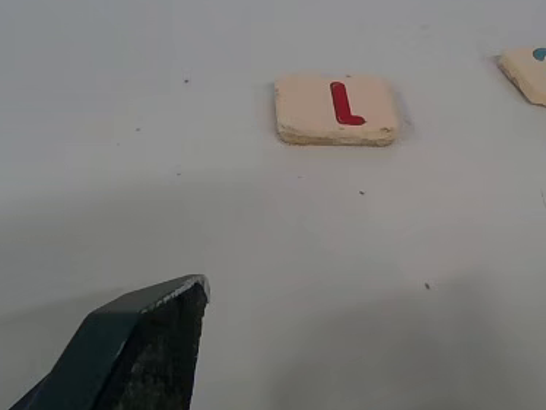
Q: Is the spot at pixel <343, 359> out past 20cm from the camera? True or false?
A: false
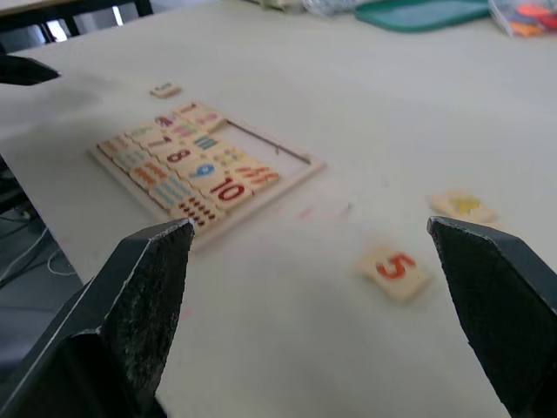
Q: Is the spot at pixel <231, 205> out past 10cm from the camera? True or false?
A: true
